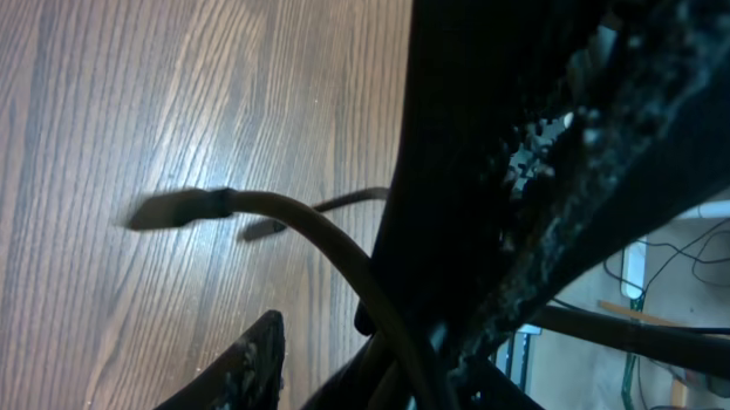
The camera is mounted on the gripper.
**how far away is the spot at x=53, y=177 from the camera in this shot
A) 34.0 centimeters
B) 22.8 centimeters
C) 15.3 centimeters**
A) 34.0 centimeters

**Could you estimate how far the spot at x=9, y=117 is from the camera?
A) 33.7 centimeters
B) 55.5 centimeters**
A) 33.7 centimeters

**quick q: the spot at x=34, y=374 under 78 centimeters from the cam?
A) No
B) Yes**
B) Yes

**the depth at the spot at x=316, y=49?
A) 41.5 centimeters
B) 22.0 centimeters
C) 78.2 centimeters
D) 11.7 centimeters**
A) 41.5 centimeters

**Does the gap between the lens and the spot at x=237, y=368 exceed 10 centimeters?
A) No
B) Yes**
A) No

